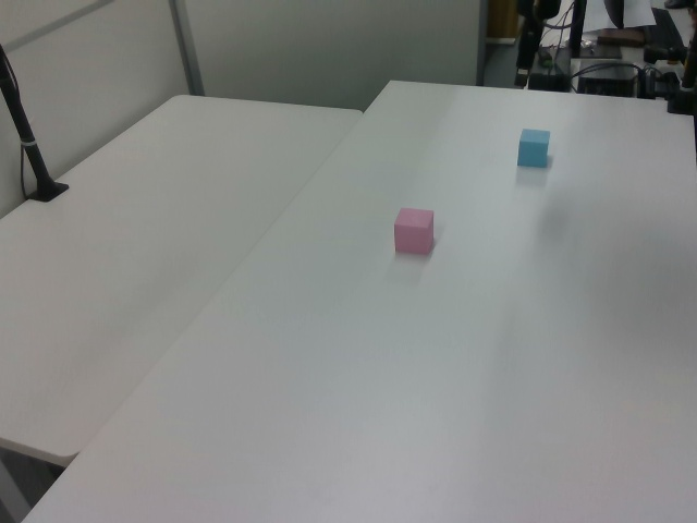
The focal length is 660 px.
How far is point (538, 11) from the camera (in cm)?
110.6
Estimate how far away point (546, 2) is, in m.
1.094
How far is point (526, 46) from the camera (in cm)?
112.4
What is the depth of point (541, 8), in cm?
110.2
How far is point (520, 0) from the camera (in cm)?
111.8
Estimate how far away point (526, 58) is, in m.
1.246
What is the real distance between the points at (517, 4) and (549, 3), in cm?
5.5
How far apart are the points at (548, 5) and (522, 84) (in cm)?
13.9
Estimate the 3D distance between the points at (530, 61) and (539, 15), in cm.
7.4
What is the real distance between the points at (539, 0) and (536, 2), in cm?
0.6
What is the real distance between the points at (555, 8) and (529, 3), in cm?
4.5
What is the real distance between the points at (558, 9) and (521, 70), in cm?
11.2
